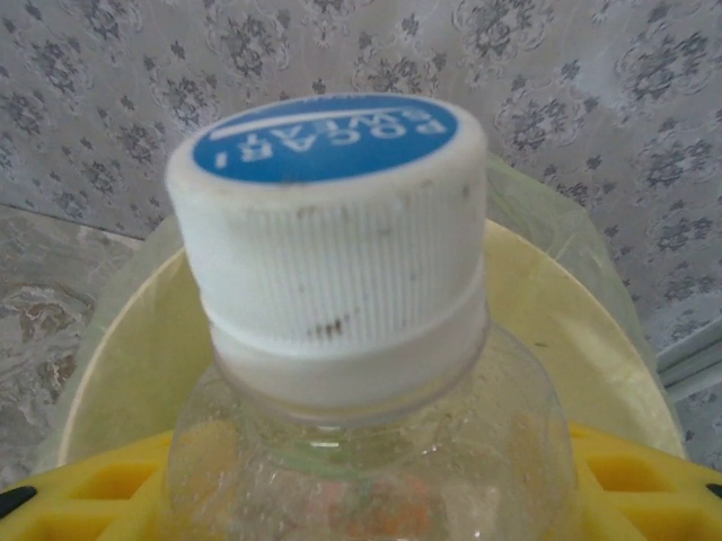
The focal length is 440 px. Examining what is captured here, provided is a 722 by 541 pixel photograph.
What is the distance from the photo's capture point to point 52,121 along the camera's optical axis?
0.430 meters

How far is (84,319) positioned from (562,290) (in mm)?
489

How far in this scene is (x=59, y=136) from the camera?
0.446m

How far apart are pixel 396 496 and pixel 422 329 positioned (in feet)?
0.076

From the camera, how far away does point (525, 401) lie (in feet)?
0.245

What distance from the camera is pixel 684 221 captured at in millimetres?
388

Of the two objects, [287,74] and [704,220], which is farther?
[704,220]

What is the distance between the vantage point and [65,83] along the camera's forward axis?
393mm

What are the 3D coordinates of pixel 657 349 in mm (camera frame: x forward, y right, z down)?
(549, 371, 99)

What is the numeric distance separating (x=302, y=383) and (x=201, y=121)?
394 mm

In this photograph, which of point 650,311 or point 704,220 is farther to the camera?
point 650,311

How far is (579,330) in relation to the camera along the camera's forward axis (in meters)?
0.250

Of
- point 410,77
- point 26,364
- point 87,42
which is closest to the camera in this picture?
point 410,77

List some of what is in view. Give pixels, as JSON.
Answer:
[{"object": "clear bottle", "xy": [339, 372]}]

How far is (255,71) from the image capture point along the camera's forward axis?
35.0 centimetres

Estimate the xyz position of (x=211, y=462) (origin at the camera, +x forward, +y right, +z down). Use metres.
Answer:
(0.065, -0.022, 0.028)

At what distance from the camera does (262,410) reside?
66mm

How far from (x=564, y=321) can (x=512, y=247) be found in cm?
5.3
